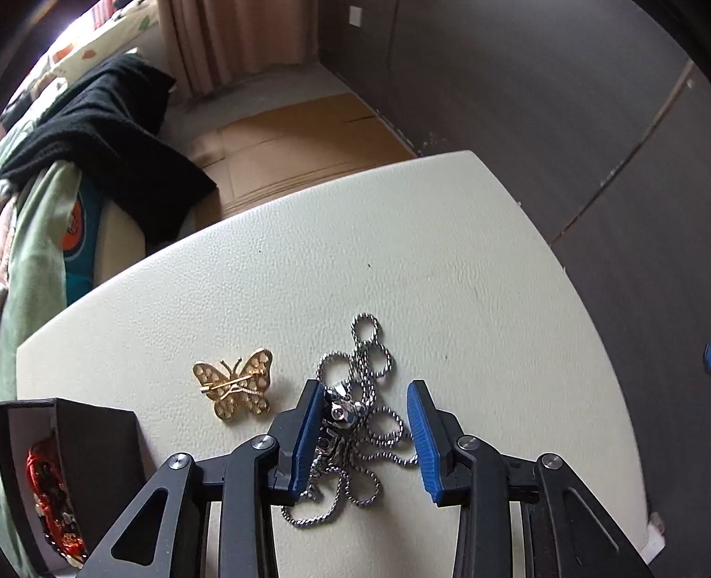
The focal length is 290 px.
Find the distance between the point at (367, 127) and the camera. Reply in plain English.
As far as I can tell, the point at (367, 127) is 88.4 cm from the camera.
Is the point at (130, 213) set back farther from the camera than the point at (456, 380)? Answer yes or no.
Yes.
Order the point at (561, 147) and the point at (445, 445) by distance to the camera: which is closest? Reply in plain English.
Checking the point at (561, 147) against the point at (445, 445), the one with less depth is the point at (445, 445).
Work out whether the point at (547, 301) or the point at (308, 133) is the more distant one. Reply in plain English.
In this photo, of the point at (547, 301) and the point at (308, 133), the more distant one is the point at (308, 133).
Calculate the distance from the point at (445, 445) to the point at (456, 380). Reply in plain English.
A straight line from the point at (445, 445) to the point at (456, 380) would be 6.0 cm long.
